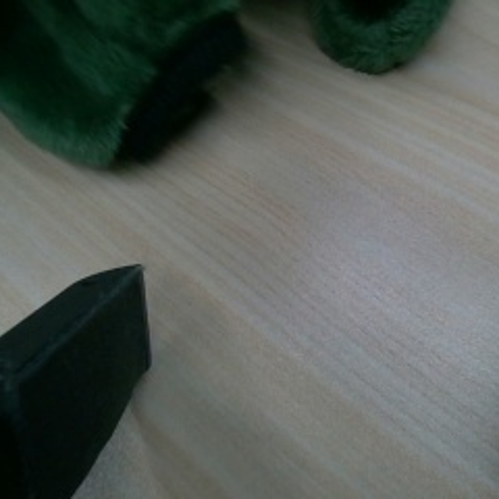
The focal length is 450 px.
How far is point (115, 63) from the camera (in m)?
0.12
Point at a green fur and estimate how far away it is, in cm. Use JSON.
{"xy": [373, 36], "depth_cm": 13.1}
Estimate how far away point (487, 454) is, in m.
0.09
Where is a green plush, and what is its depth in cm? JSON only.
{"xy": [94, 69], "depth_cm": 11.7}
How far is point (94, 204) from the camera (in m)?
0.12
